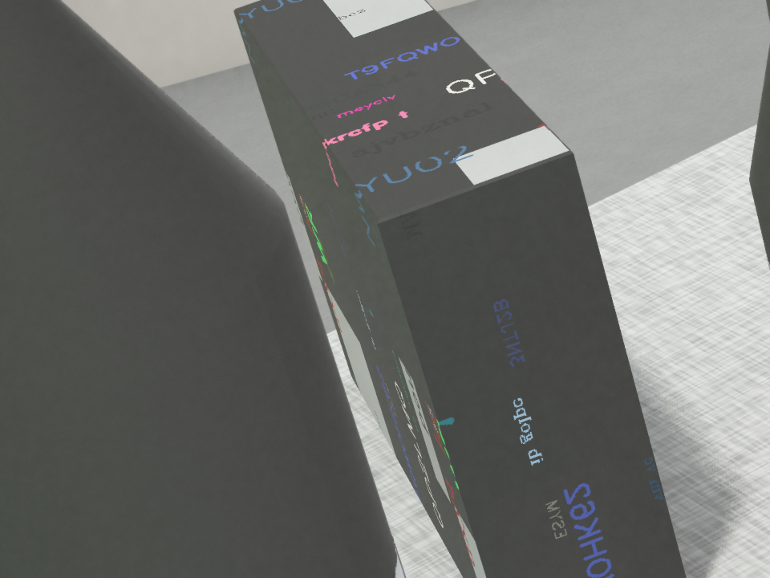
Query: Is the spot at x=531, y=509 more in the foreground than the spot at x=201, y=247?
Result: no
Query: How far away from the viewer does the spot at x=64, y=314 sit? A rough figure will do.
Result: 422 mm
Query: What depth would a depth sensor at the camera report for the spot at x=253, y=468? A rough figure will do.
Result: 441 mm
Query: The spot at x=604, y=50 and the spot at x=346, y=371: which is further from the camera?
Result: the spot at x=604, y=50
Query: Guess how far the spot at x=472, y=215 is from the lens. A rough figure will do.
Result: 657 mm
